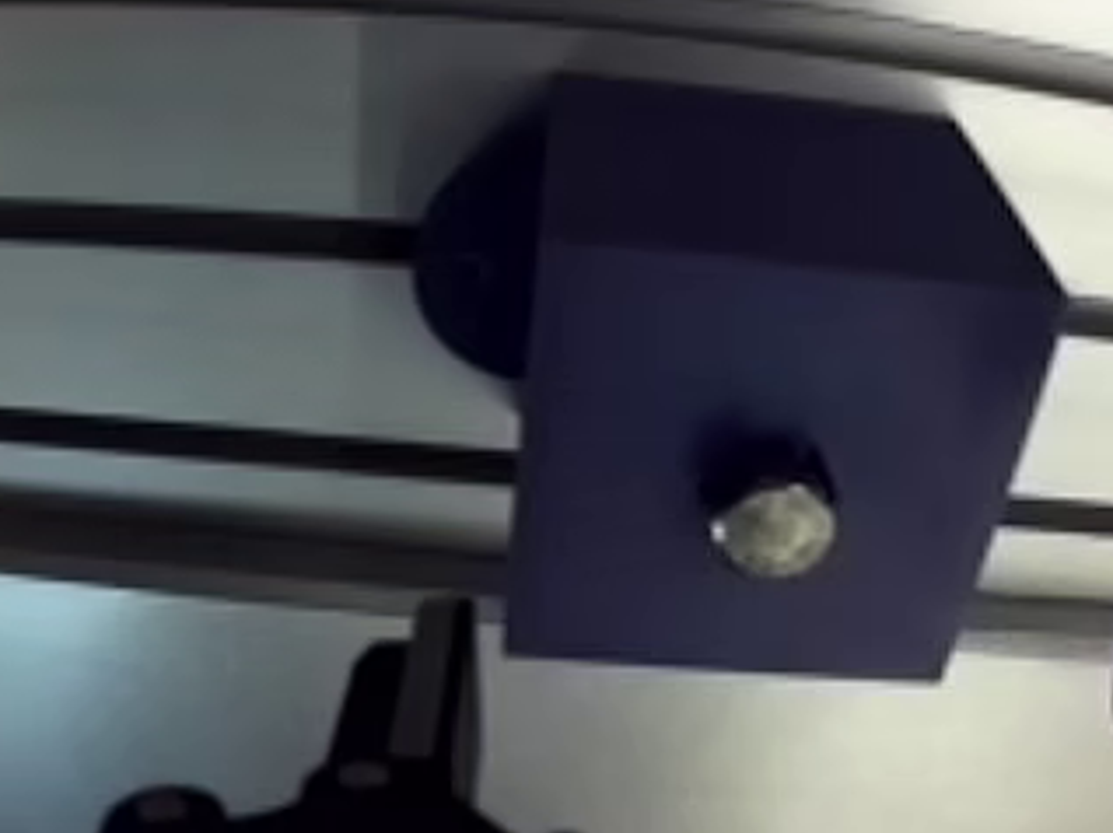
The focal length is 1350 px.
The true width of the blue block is 73 millimeters.
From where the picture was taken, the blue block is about 186 millimeters away.
